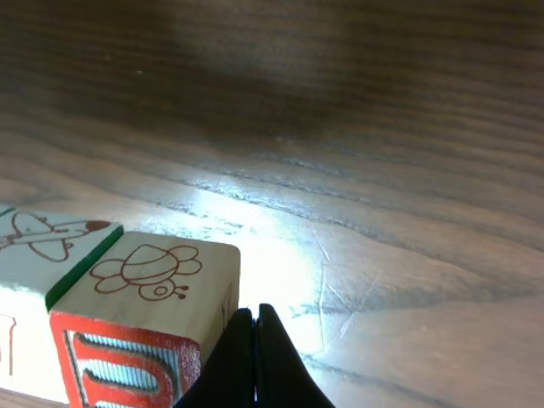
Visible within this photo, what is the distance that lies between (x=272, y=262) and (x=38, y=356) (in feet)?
0.30

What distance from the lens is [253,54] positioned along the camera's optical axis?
0.437ft

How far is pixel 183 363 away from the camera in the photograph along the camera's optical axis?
7.8cm

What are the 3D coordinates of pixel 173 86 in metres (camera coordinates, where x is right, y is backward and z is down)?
(-0.037, -0.139, -0.044)

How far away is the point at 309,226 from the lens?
0.15 meters

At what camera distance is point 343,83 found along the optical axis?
133 mm

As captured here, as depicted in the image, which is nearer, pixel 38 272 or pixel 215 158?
pixel 38 272

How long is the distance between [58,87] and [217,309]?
0.386ft

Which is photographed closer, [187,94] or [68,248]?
[68,248]

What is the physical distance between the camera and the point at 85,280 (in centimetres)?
8.7

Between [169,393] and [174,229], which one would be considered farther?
[174,229]

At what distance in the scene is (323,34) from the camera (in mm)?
129

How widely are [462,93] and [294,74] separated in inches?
2.22

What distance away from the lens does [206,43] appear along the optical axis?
0.13m

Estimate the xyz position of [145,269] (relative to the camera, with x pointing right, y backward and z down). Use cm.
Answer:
(-3.2, -9.2, 1.6)

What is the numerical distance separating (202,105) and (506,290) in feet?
0.44

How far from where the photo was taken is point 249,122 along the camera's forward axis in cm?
14.0

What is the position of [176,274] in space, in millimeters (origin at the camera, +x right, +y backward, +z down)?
(-24, -91, 17)

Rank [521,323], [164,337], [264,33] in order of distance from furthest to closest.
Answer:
[521,323], [264,33], [164,337]

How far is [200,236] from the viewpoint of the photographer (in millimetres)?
157

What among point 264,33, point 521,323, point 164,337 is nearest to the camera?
point 164,337

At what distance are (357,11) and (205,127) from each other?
6.6 cm

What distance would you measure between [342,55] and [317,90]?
14 mm
